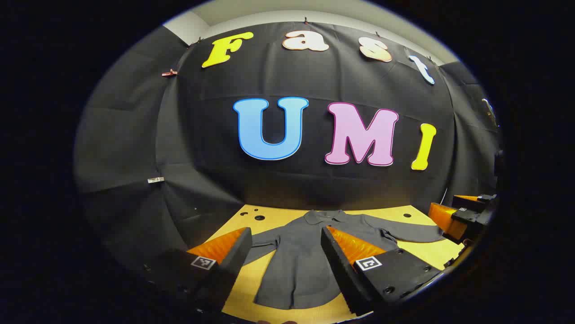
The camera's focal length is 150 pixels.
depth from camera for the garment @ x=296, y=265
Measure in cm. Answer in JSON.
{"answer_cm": 34.6}
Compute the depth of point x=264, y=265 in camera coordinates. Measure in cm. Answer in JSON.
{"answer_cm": 35.3}
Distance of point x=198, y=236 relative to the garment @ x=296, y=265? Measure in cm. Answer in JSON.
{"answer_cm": 67.9}
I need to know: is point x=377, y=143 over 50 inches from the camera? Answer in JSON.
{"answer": false}
